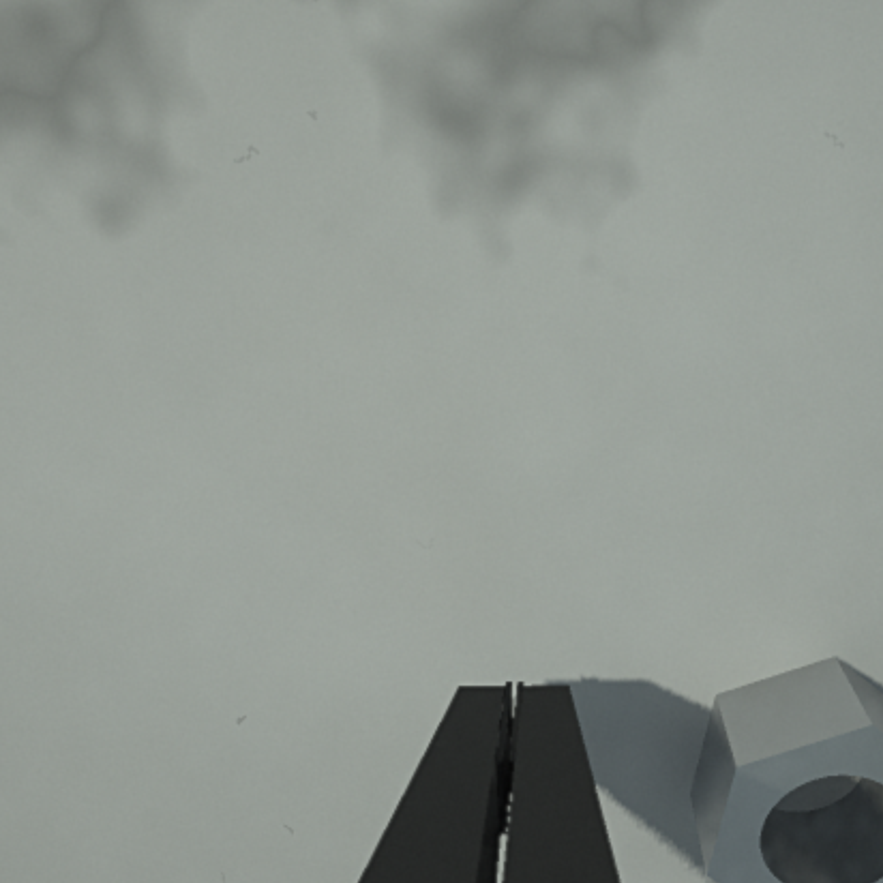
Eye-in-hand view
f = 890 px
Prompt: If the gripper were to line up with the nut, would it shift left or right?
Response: right

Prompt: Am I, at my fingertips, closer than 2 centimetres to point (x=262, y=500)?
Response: no

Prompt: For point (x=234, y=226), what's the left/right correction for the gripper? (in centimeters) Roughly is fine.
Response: 4 centimetres left

